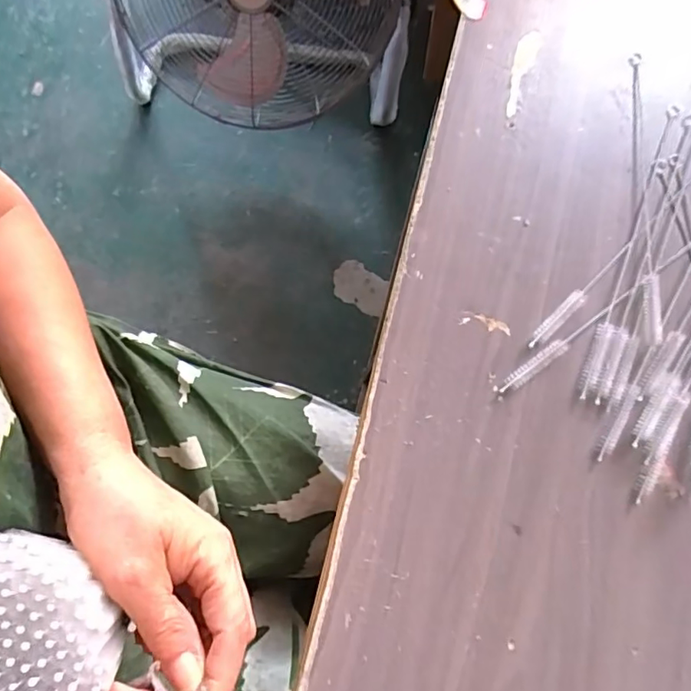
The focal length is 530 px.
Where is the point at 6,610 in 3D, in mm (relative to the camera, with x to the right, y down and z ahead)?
(-133, 103, 200)

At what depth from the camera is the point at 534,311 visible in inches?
14.38

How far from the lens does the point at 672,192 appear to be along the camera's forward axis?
390 millimetres

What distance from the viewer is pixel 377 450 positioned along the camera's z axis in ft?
1.106

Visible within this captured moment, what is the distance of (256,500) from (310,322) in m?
0.660

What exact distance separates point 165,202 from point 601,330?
917mm

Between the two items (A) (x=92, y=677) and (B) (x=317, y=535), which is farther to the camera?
(B) (x=317, y=535)

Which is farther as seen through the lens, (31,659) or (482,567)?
(482,567)

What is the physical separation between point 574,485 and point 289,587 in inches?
10.41

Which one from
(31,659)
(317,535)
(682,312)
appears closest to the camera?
(31,659)

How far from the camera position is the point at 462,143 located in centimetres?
39.2

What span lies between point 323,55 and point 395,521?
3.479 ft

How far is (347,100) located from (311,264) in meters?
0.344

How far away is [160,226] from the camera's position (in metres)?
1.044

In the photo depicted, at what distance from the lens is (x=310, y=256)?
1073mm

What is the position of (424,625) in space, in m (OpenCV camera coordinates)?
(0.046, 0.164, 0.315)

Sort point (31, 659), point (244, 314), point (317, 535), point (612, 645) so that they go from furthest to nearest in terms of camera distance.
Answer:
1. point (244, 314)
2. point (317, 535)
3. point (612, 645)
4. point (31, 659)

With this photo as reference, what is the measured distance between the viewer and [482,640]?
31.7cm

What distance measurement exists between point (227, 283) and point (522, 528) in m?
0.822

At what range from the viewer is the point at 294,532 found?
1.316 ft

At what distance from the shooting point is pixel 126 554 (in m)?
0.233

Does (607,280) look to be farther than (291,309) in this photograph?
No

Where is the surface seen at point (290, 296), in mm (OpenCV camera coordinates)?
(-111, -98, 1054)
